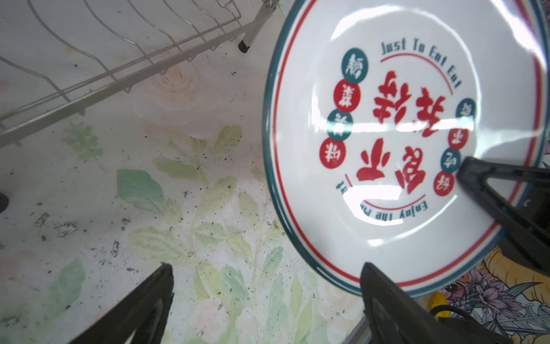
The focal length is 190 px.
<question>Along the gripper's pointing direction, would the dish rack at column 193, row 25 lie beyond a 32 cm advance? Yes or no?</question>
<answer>No.</answer>
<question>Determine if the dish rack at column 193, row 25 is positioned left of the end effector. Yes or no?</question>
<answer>Yes.</answer>
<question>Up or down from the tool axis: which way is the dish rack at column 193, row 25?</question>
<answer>Up.</answer>
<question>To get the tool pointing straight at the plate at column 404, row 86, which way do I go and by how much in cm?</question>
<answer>Right: 8.7 cm, up: 7.5 cm.</answer>
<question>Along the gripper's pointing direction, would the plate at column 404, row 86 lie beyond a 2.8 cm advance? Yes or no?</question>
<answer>Yes.</answer>
